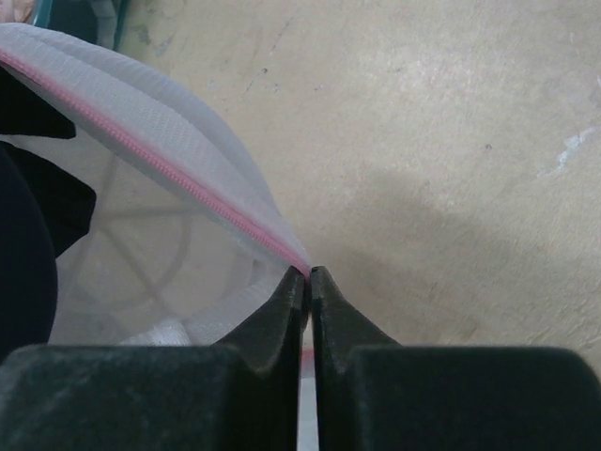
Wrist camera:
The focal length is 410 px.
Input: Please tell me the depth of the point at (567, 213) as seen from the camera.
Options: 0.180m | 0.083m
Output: 0.180m
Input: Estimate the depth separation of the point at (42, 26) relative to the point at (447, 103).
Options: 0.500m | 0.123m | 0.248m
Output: 0.123m
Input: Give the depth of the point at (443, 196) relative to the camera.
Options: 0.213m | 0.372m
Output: 0.213m
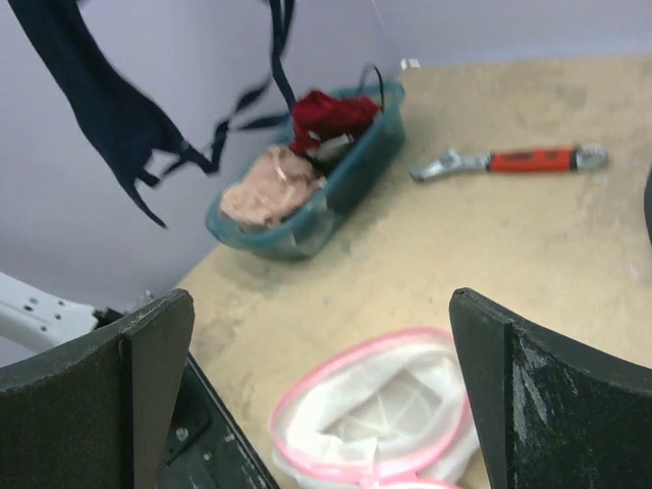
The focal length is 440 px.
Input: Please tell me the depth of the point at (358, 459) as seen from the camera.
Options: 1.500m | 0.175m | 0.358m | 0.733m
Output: 0.358m
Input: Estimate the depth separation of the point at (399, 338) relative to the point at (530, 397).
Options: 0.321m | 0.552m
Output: 0.321m
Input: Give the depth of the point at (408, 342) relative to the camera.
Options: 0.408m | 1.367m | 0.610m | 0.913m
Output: 0.408m
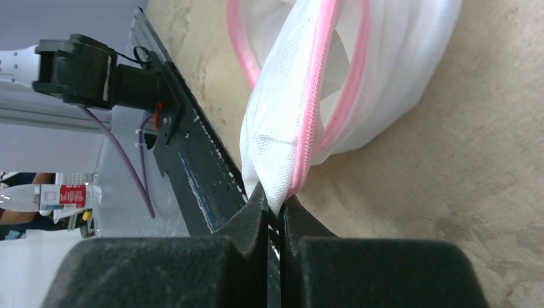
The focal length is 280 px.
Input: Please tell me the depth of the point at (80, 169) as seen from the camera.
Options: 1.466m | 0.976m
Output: 0.976m
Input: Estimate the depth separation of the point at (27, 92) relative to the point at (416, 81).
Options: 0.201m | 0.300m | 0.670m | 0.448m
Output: 0.448m
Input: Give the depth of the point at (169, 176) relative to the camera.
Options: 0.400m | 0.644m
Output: 0.400m
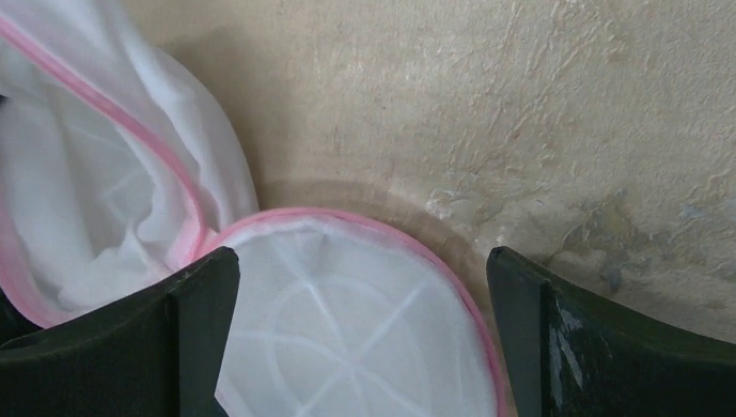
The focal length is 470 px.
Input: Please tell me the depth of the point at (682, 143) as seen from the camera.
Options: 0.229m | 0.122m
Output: 0.122m
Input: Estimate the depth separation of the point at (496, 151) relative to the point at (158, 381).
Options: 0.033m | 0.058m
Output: 0.058m
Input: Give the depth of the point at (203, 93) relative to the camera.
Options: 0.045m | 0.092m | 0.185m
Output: 0.185m
